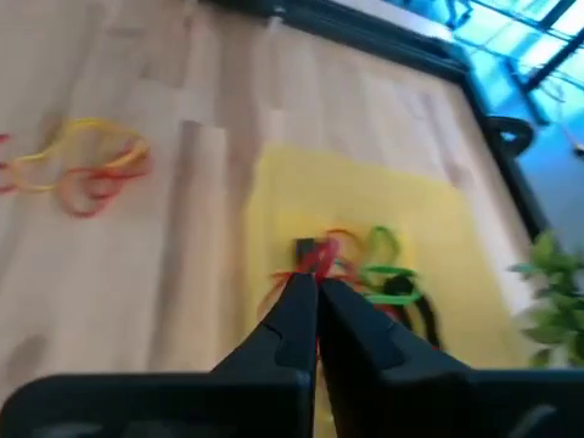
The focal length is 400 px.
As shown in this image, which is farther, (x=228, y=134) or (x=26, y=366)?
(x=228, y=134)

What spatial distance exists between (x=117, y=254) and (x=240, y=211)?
10.3cm

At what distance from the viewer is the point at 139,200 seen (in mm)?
298

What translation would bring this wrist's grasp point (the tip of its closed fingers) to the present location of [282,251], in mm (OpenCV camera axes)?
(-16, 7, 214)

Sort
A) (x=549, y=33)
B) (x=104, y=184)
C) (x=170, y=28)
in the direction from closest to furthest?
(x=104, y=184), (x=170, y=28), (x=549, y=33)

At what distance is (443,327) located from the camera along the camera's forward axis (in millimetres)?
343

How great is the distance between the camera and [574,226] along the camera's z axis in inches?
88.35

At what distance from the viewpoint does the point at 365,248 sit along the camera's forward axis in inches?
14.07

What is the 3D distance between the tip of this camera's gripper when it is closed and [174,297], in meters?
0.184

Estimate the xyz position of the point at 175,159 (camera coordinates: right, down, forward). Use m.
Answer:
(-0.098, -0.050, 0.332)

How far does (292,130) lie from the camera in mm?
412

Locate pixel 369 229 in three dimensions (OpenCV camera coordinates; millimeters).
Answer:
(72, 10, 372)

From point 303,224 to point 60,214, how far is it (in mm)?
187

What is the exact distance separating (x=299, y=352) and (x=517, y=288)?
41.9cm

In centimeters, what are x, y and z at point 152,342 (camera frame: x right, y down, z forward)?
(-8.8, 7.8, 24.6)

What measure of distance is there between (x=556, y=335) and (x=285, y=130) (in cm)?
29.0

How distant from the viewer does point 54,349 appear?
223 mm

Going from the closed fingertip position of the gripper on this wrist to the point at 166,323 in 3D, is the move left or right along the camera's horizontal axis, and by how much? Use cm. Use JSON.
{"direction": "left", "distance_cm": 9.1}

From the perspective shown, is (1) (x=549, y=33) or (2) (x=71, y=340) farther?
(1) (x=549, y=33)

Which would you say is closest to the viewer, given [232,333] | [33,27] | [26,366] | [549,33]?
[26,366]

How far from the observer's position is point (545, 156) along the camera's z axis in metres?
2.600

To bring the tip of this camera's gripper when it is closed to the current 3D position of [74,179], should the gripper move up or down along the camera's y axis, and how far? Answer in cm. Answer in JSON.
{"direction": "up", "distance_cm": 4.8}

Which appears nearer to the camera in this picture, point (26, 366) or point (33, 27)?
point (26, 366)

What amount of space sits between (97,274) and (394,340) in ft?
0.781

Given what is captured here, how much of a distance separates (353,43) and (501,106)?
2692 millimetres

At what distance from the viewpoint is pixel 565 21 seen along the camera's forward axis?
11.938 ft

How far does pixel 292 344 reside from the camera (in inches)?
2.61
